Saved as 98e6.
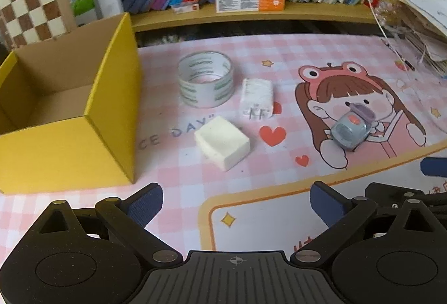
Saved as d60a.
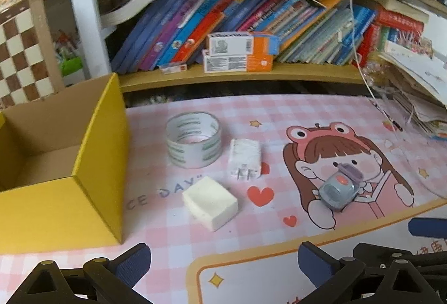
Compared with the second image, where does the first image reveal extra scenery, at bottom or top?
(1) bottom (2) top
1
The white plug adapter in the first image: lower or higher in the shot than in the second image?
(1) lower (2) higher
2
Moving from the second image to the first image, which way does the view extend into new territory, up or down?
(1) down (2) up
1
